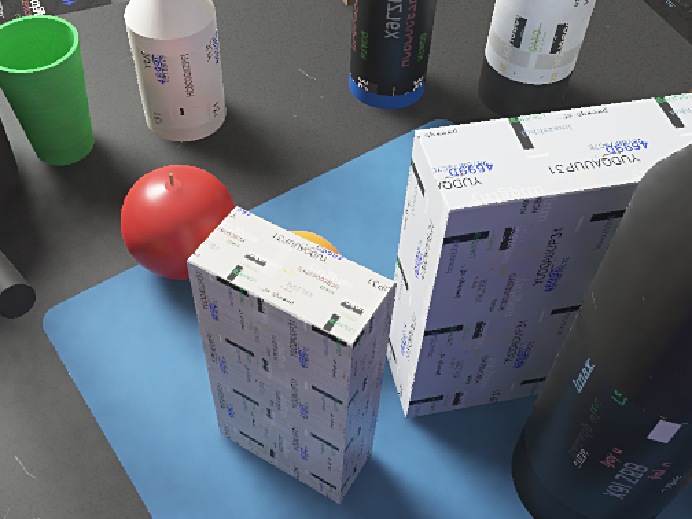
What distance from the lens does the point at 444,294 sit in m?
0.407

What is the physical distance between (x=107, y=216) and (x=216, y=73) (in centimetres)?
14.5

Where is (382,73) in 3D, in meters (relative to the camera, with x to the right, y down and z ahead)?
(0.030, -0.157, 0.672)

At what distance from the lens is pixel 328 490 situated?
465 mm

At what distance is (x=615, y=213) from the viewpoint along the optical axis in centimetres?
38.6

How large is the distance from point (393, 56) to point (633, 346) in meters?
0.395

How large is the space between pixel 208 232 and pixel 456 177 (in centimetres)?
21.5

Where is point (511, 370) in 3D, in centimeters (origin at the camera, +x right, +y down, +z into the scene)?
(10.1, 6.8, 48.9)

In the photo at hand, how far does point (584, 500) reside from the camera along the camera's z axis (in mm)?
422

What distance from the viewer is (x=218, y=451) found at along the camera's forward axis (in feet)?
1.607

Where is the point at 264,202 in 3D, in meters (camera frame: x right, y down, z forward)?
(-0.065, -0.045, 0.626)

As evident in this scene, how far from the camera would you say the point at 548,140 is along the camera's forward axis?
387mm

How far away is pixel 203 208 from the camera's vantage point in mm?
526

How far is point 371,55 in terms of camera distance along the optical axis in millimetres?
663

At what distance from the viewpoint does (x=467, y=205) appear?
14.11 inches

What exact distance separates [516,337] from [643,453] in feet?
0.351
